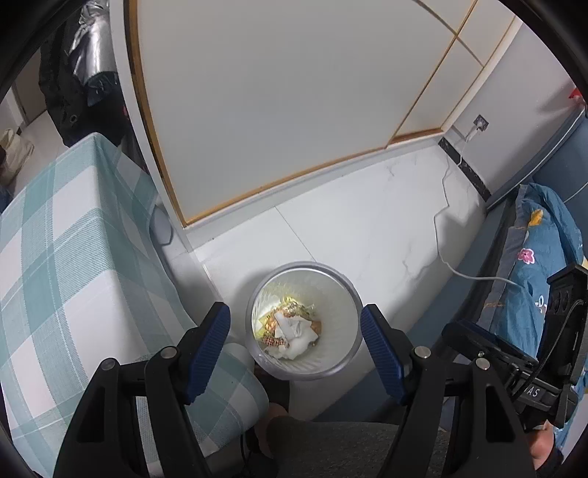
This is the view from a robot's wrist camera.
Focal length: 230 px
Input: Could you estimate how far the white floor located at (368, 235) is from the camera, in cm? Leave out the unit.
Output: 72.3
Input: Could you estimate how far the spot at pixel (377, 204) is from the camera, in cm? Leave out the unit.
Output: 78.9
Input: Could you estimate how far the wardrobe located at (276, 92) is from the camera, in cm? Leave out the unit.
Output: 31.0
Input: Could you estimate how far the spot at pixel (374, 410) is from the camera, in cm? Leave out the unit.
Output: 32.0
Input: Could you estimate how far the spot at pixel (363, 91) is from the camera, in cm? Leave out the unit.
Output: 41.1
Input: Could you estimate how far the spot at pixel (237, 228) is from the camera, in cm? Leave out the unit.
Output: 64.0
